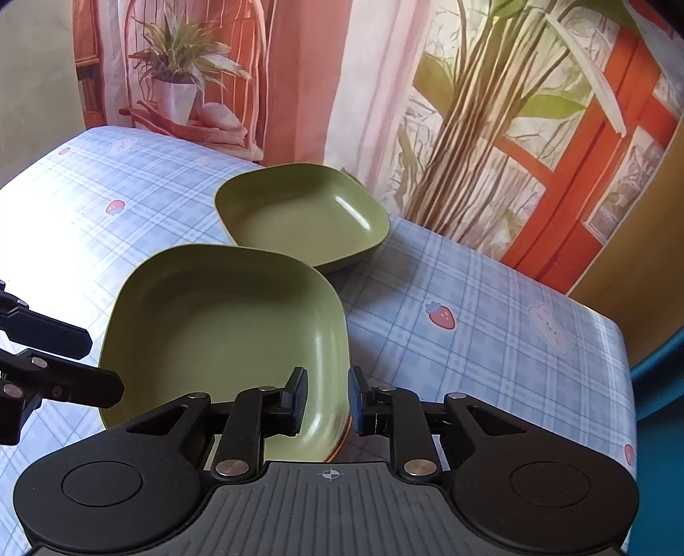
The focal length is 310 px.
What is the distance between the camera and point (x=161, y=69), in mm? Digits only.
431
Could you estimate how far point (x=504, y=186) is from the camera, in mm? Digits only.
323
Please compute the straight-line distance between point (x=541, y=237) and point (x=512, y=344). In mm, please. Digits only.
166
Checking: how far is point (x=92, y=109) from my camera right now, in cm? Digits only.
61.6
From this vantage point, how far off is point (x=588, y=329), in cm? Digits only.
29.4
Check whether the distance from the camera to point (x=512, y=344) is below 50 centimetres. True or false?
True
